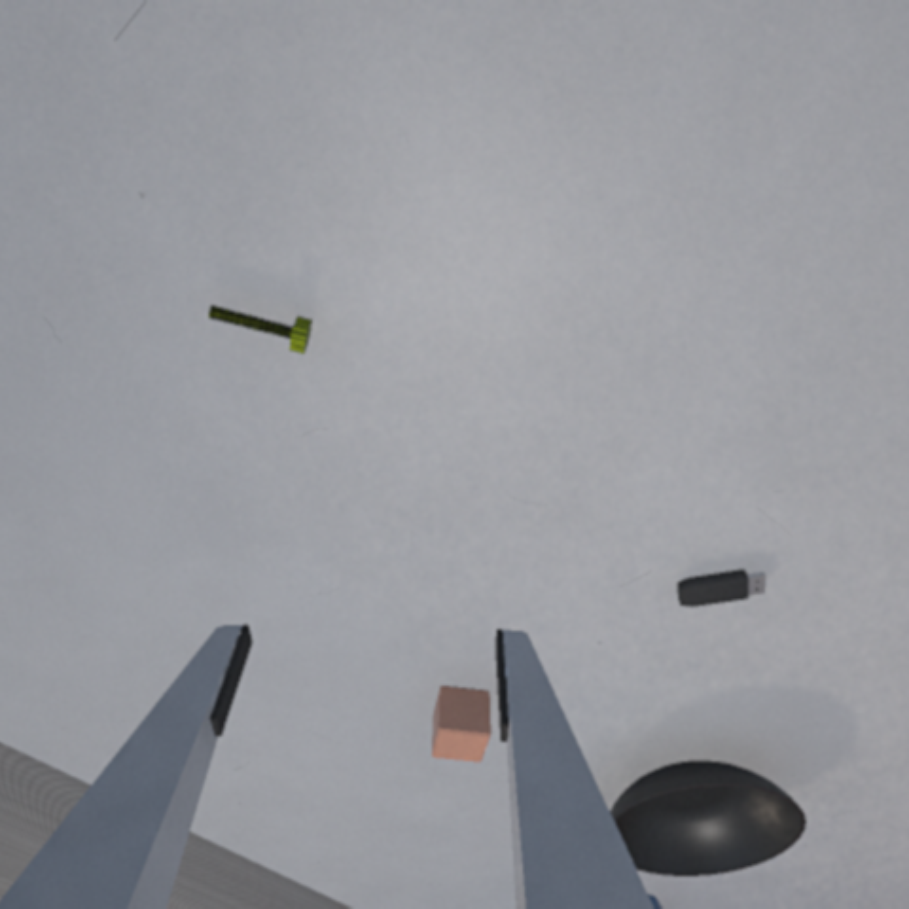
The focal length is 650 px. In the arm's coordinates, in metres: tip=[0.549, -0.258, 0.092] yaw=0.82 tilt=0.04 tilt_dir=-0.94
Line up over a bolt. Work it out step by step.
Bolt: at (267, 326)
Spot straight below the gripper: (420, 305)
Offset right in the image ≈ -0.059 m
Offset up in the image ≈ -0.006 m
Image right, in the arm's axes = (cos(yaw), sin(yaw)) = (cos(0.82), sin(0.82)) = (0.682, 0.731)
Image up, in the arm's axes = (-sin(yaw), cos(yaw)) = (-0.731, 0.682)
Move = offset right × image right + offset up × image up = -0.059 × (0.682, 0.731) + (-0.006) × (-0.731, 0.682) = (-0.036, -0.047) m
Goal = tip + move = (0.549, -0.258) + (-0.036, -0.047) = (0.513, -0.305) m
Distance to move = √((-0.036)² + (-0.047)²) = 0.059 m
Lined up already (within 0.02 m)? 0.059 ≥ 0.02, so no
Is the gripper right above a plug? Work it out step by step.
Plug: at (720, 588)
Spot straight below the gripper: (420, 305)
Offset right in the image ≈ 0.156 m
Offset up in the image ≈ -0.150 m
Image right, in the arm's axes = (cos(yaw), sin(yaw)) = (cos(0.82), sin(0.82)) = (0.682, 0.731)
Image up, in the arm's axes = (-sin(yaw), cos(yaw)) = (-0.731, 0.682)
Move = offset right × image right + offset up × image up = 0.156 × (0.682, 0.731) + (-0.150) × (-0.731, 0.682) = (0.216, 0.012) m
Goal = tip + move = (0.549, -0.258) + (0.216, 0.012) = (0.765, -0.246) m
Distance to move = √(0.216² + 0.012²) = 0.216 m
Lined up (within 0.02 m)? 0.216 ≥ 0.02, so no
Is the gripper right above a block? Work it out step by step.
Block: at (461, 724)
Spot straight below the gripper: (420, 305)
Offset right in the image ≈ 0.023 m
Offset up in the image ≈ -0.252 m
Image right, in the arm's axes = (cos(yaw), sin(yaw)) = (cos(0.82), sin(0.82)) = (0.682, 0.731)
Image up, in the arm's axes = (-sin(yaw), cos(yaw)) = (-0.731, 0.682)
Move = offset right × image right + offset up × image up = 0.023 × (0.682, 0.731) + (-0.252) × (-0.731, 0.682) = (0.200, -0.155) m
Goal = tip + move = (0.549, -0.258) + (0.200, -0.155) = (0.749, -0.413) m
Distance to move = √(0.200² + (-0.155)²) = 0.253 m
Lined up (within 0.02 m)? 0.253 ≥ 0.02, so no
